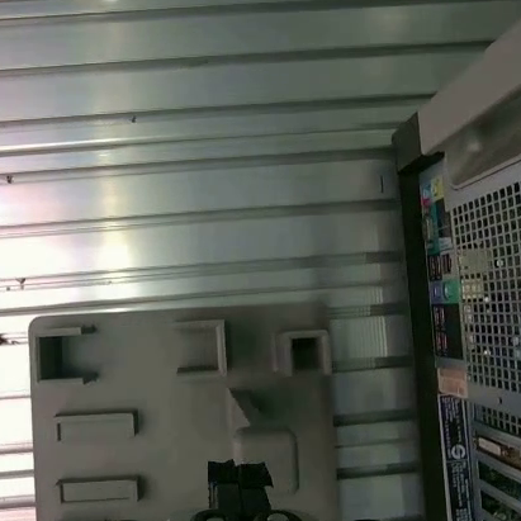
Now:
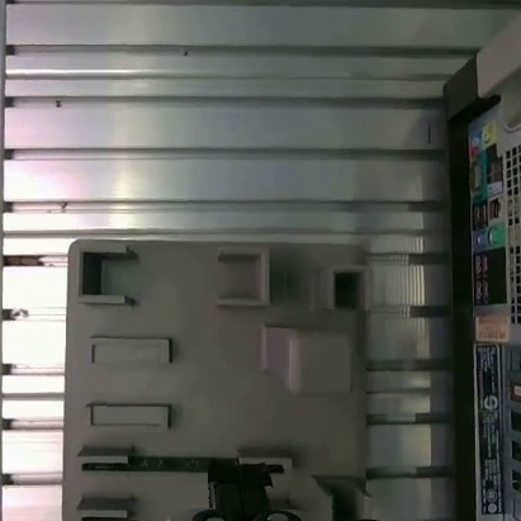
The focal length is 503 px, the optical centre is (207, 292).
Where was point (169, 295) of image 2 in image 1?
[131, 367]
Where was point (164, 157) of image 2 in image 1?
[117, 227]
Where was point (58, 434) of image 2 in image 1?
[32, 511]
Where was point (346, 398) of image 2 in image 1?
[315, 456]
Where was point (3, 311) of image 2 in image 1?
out of view
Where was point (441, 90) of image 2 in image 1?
[390, 140]
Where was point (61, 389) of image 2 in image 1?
[31, 467]
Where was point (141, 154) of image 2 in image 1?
[94, 224]
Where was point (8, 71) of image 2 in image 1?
out of view
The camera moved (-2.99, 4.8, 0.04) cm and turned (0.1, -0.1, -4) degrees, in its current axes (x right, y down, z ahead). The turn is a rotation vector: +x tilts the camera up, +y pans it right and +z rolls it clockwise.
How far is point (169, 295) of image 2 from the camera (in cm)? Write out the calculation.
In image 1: (131, 367)
Lens distortion: small
Corrected for the turn = (131, 367) rotated by (-0.1, 0.1, 4) degrees = (127, 362)
Parallax in y = 362 - 295 = 67 px
Pixels from centre = 362 - 292 = 70 px
Depth = (focal length × move down - pixels from centre × move ahead) / parallax = (503 × 4.8 - 70 × 0.04) / 67 = (2414.4 - 2.8) / 67 = 2411.6 / 67 = 36.0 cm
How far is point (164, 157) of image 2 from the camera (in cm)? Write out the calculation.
In image 1: (117, 227)
Lens distortion: small
Corrected for the turn = (117, 227) rotated by (-0.1, 0.1, 4) degrees = (123, 222)
Parallax in y = 222 - 157 = 65 px
Pixels from centre = 222 - 292 = -70 px
Depth = (focal length × move down - pixels from centre × move ahead) / parallax = (503 × 4.8 - (-70) × 0.04) / 65 = (2414.4 - (-2.8)) / 65 = 2417.2 / 65 = 37.2 cm
